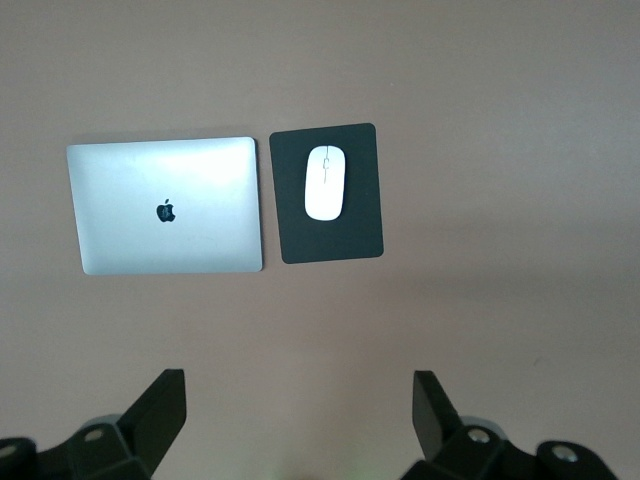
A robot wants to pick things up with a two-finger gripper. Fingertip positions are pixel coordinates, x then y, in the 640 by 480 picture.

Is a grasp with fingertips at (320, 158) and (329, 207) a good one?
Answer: No

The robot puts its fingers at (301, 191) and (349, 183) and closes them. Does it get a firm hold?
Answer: Yes

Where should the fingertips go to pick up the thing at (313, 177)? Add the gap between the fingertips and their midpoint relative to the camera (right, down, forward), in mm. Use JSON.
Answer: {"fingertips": [[300, 182], [350, 183]], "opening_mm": 77, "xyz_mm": [3, -95, 603]}

